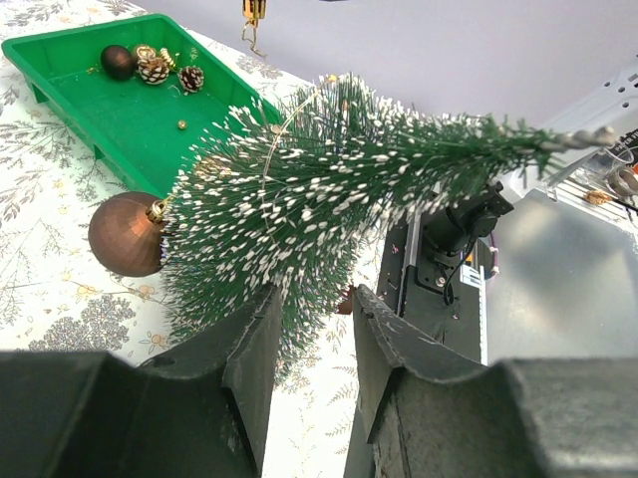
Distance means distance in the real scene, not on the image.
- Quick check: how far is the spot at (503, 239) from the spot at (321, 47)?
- It's about 49.5 cm.
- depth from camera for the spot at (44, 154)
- It's roughly 48.8 cm from the lens.
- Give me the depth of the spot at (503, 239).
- I'd say 68.2 cm.
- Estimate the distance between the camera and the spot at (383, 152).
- Maybe 13.6 cm.
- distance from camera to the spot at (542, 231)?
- Around 73.2 cm.
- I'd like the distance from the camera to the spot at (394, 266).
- About 58.1 cm.
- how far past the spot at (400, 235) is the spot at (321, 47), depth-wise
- About 12.5 cm.
